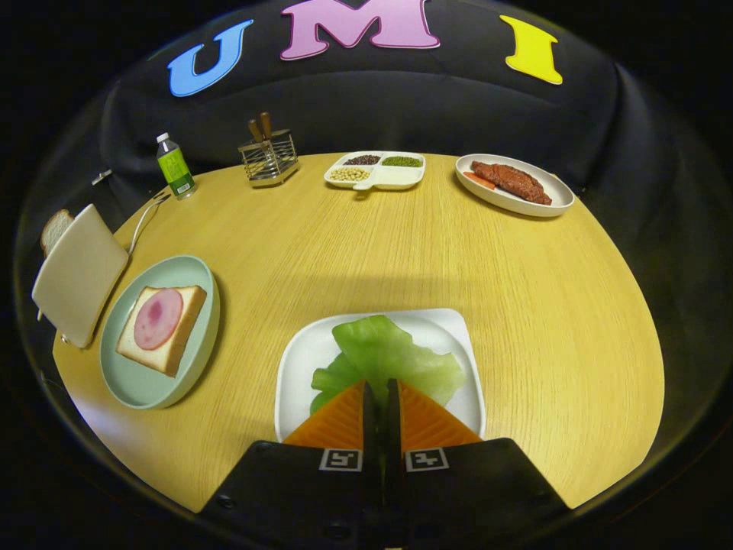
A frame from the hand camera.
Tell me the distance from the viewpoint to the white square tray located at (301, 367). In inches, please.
About 6.6 in.
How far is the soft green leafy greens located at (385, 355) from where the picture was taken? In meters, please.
I'd estimate 0.152 m.
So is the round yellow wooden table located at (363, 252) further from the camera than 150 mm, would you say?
Yes.
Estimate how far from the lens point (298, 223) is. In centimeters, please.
Close to 30.7 cm.
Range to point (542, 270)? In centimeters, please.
About 21.2 cm.
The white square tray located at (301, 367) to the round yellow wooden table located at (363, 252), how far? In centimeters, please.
I get 14.1 cm.
